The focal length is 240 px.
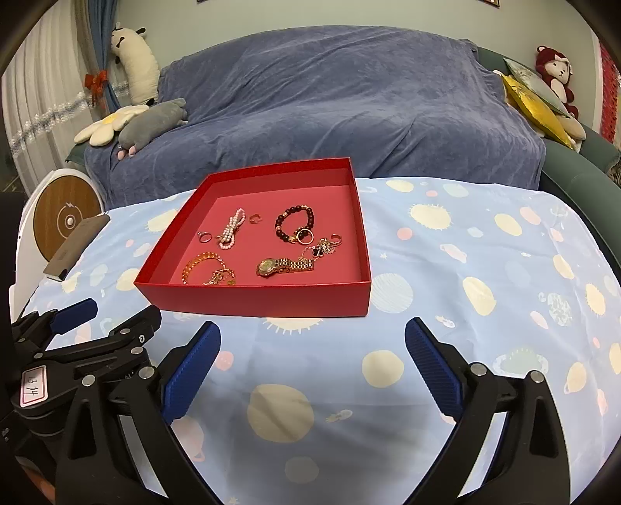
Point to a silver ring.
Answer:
(205, 236)

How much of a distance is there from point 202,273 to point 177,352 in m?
0.211

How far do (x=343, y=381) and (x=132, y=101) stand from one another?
2099 millimetres

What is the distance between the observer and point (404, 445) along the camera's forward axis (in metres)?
0.122

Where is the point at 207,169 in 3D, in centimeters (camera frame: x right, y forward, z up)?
(-39.9, 82.3, 32.0)

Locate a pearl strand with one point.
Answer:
[232,231]

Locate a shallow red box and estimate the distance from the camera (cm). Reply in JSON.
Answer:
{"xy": [256, 301], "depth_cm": 20.0}

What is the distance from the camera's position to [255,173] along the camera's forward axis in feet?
1.211

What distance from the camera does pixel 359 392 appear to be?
16.0 cm

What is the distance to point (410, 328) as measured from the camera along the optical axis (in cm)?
10.2

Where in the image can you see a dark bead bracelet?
(293, 223)

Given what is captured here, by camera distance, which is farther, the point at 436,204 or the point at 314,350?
the point at 436,204

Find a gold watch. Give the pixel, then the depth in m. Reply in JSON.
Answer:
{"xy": [283, 266], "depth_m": 0.253}

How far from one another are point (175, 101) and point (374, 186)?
1310 mm

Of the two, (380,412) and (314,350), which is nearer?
(380,412)

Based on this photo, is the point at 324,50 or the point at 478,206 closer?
the point at 478,206

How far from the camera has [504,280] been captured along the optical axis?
0.690ft

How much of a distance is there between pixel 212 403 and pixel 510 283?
332 millimetres

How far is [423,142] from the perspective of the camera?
699mm

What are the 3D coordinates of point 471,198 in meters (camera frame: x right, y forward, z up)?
(0.270, 0.329, 0.091)

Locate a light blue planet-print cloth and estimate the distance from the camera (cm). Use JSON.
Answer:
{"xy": [466, 291], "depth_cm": 20.6}

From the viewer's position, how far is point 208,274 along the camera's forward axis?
27.0 centimetres

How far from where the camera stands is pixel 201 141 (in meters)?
0.800
